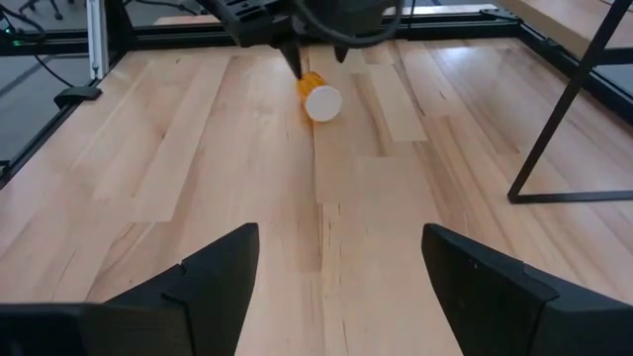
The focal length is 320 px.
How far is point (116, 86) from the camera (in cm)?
49.3
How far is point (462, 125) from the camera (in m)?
0.397
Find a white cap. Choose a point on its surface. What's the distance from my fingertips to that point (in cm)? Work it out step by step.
Where the fingertips would meet: pixel (345, 233), depth: about 10.9 cm
White cap: pixel (323, 100), depth: about 38.8 cm
Forward = object depth - fingertip depth = 38.8 - 10.9 = 27.9 cm
Right of the fingertips: about 0.1 cm
Down from the fingertips: about -11.3 cm
Straight-line distance = sqrt(forward^2 + right^2 + down^2) = sqrt(27.9^2 + 0.1^2 + (-11.3)^2) = 30.1 cm
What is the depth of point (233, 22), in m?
0.267
